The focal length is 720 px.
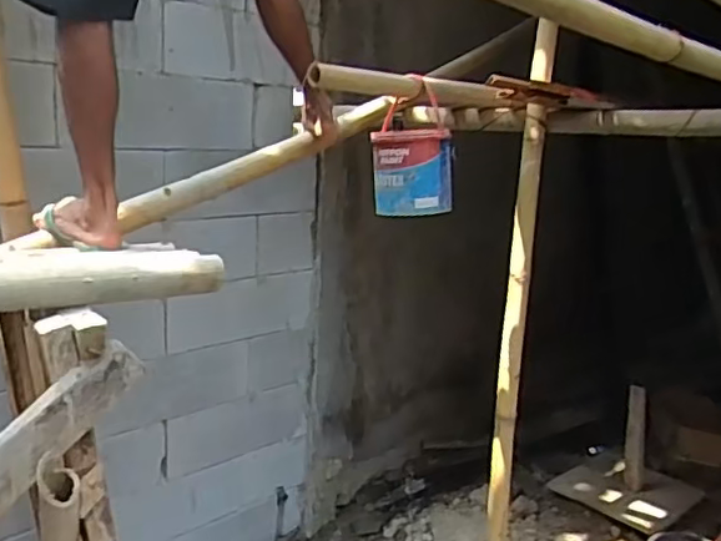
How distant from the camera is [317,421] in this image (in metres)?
2.74

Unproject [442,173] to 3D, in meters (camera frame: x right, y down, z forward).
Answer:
(0.189, -0.224, 1.660)

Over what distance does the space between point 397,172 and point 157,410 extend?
3.642 ft

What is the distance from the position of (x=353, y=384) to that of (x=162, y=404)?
0.82 m

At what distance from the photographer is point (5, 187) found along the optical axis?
144.0cm

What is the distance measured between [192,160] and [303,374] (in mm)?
907

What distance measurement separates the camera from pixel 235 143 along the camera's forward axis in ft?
7.19

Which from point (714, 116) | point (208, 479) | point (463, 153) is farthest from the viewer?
point (463, 153)

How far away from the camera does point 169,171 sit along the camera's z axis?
2.09 m

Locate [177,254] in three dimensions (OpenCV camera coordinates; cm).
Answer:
(-30.9, -2.6, 121.1)

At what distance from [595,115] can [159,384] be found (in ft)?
4.88

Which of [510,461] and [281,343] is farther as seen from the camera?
[281,343]

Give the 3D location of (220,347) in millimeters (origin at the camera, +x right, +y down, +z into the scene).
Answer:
(-461, 252, 2351)

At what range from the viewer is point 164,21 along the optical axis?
1.97m

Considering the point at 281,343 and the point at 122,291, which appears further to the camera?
the point at 281,343

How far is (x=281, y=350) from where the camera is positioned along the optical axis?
251.3 centimetres

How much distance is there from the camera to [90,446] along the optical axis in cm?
106.3

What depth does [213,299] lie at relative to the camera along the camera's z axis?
230.7cm

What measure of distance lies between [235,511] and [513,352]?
3.892ft

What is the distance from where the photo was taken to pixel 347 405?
2.83 meters

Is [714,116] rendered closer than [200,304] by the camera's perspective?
Yes

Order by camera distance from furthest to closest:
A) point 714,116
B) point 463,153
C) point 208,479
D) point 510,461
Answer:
point 463,153 → point 208,479 → point 510,461 → point 714,116

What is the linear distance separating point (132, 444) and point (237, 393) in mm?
392
